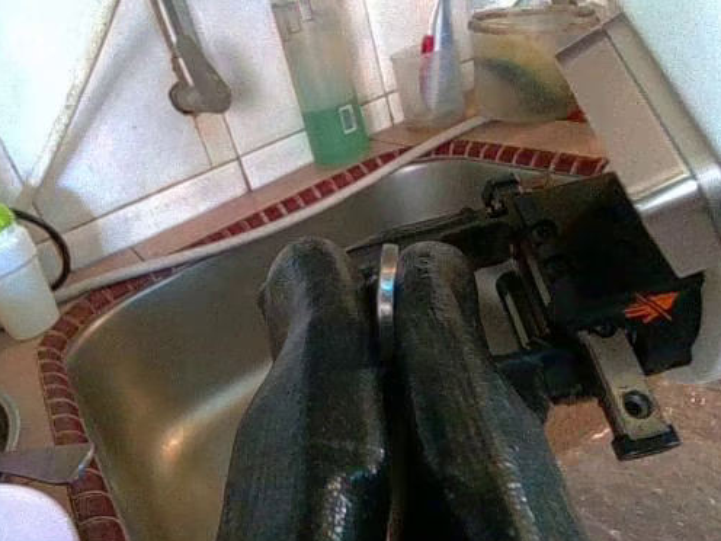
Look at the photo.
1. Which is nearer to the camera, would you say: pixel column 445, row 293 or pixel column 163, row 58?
Pixel column 445, row 293.
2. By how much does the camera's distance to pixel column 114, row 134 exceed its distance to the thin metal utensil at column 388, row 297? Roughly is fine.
42 cm.
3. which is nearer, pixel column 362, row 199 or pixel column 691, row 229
Pixel column 691, row 229.
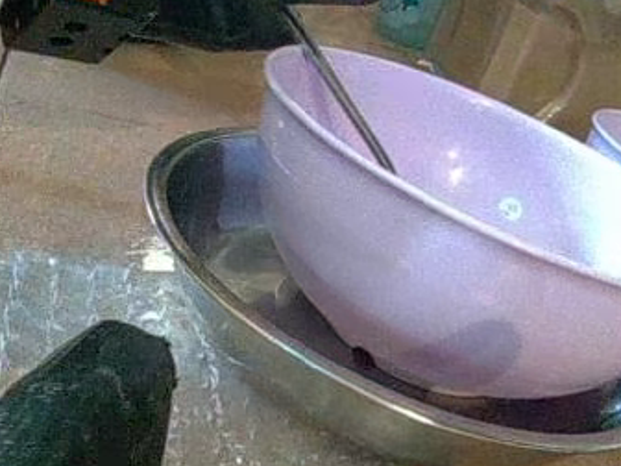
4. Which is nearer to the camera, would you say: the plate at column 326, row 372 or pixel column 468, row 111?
The plate at column 326, row 372.
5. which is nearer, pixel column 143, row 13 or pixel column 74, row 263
Pixel column 143, row 13.
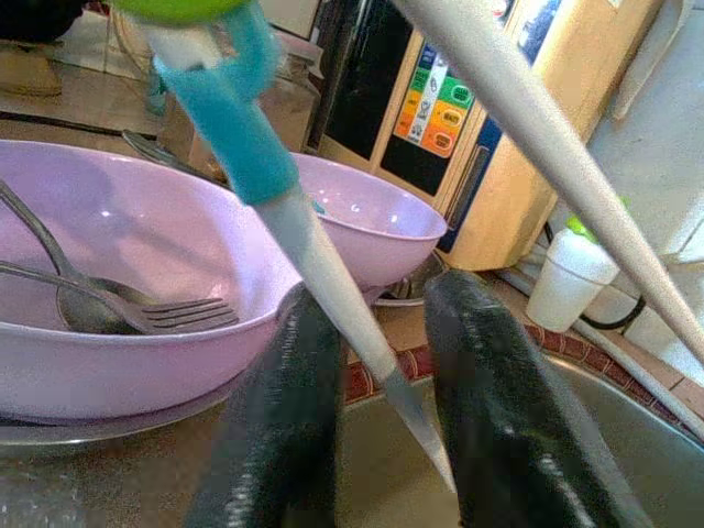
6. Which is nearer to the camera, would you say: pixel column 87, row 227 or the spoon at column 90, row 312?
The spoon at column 90, row 312.
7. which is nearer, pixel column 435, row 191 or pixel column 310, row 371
Pixel column 310, row 371.
